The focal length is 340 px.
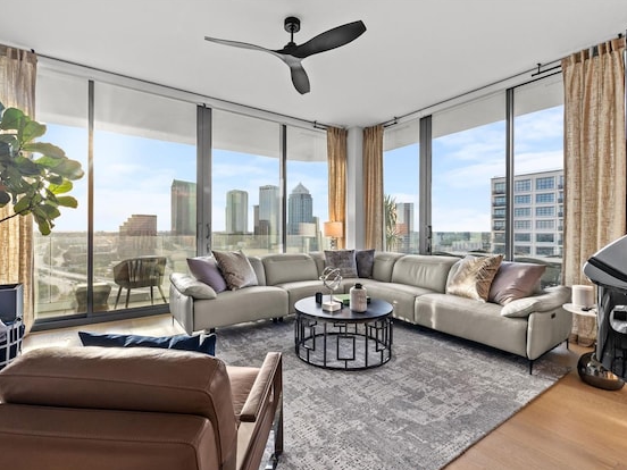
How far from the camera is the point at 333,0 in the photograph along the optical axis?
259 centimetres

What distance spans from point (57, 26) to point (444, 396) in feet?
14.1

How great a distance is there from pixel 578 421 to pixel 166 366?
2386mm

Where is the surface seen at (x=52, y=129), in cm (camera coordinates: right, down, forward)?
(-283, -114, 381)

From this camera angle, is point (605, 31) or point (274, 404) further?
point (605, 31)

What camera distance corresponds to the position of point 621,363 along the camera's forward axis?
4.35 ft

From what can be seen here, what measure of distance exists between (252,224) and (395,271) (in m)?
2.21

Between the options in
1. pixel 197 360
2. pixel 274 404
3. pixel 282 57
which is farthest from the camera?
pixel 282 57

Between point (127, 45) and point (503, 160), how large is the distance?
4226mm

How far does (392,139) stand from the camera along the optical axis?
18.5ft

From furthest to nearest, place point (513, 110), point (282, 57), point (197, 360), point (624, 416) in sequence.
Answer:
point (513, 110)
point (282, 57)
point (624, 416)
point (197, 360)

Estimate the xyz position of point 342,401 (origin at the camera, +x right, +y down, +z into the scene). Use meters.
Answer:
(0.19, 1.07, 2.20)

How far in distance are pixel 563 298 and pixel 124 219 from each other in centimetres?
464

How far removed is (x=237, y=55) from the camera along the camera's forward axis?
11.2 feet

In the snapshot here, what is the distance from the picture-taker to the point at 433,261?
4.16 meters

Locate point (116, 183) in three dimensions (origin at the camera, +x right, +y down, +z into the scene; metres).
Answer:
(-2.34, -0.61, 4.14)

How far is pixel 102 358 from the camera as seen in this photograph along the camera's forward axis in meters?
0.81

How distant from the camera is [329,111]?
16.8 ft

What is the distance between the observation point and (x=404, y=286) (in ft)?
13.5

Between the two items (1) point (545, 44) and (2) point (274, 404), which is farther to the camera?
(1) point (545, 44)

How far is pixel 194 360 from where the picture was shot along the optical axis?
79 cm

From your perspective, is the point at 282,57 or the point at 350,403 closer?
the point at 350,403

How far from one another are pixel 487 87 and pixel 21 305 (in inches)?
211
